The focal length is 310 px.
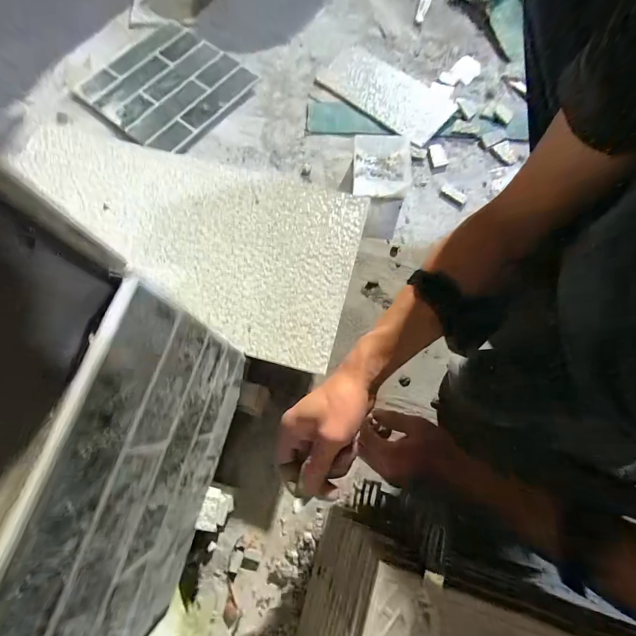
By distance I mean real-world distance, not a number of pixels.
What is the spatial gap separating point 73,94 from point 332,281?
2.481ft

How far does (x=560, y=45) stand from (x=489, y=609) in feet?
1.68

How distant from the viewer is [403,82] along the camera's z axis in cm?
68.8

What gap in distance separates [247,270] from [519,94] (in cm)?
73.7

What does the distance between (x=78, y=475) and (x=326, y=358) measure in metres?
0.30

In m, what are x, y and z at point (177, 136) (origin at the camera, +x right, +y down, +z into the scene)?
(-0.297, -0.383, 0.656)

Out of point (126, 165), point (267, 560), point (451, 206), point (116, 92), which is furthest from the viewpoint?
point (116, 92)

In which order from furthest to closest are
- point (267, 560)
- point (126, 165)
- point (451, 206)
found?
point (451, 206) → point (126, 165) → point (267, 560)

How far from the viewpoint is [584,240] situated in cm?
30.8

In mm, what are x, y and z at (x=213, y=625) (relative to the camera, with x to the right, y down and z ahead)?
(-146, 429, 434)

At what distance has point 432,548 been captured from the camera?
268mm

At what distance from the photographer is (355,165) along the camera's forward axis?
0.63 m

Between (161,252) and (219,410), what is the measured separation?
10.36 inches

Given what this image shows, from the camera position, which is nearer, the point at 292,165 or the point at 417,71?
the point at 292,165

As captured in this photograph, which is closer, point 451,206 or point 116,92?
point 451,206

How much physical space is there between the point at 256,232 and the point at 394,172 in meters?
0.33

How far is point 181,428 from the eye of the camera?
27.7 centimetres

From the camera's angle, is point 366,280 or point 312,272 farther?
point 366,280

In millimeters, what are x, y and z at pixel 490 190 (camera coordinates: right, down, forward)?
(345, -255, 621)

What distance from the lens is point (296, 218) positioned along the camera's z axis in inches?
19.42

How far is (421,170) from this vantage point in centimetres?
63.9

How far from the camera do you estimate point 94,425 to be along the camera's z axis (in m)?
0.17

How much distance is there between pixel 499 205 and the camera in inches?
12.99
